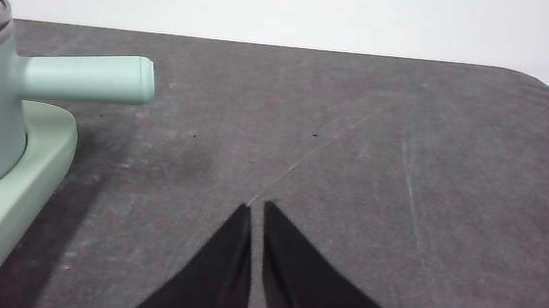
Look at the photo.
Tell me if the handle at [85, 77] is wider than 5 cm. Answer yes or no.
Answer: No
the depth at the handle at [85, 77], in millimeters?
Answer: 272 mm
